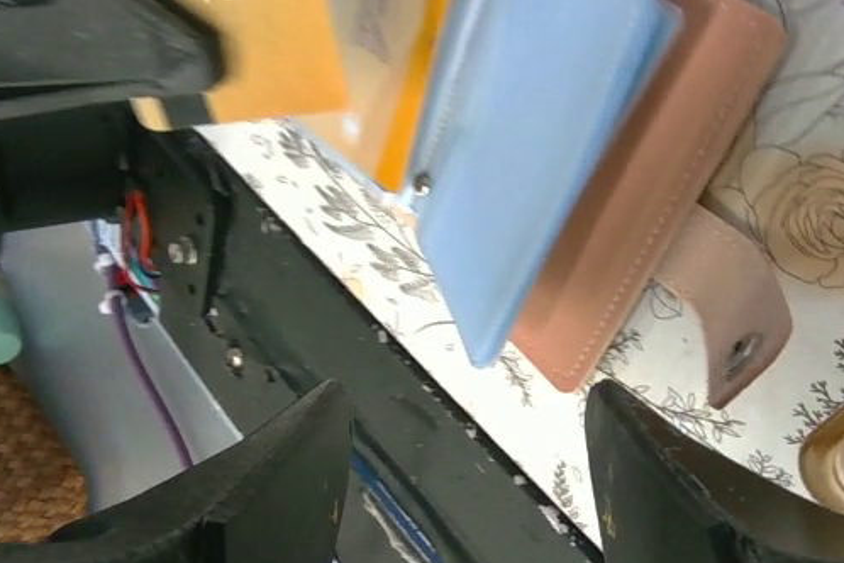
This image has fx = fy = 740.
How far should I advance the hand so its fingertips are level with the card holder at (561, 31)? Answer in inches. 2.5 in
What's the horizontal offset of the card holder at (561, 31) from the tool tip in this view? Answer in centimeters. right by 2.0 cm
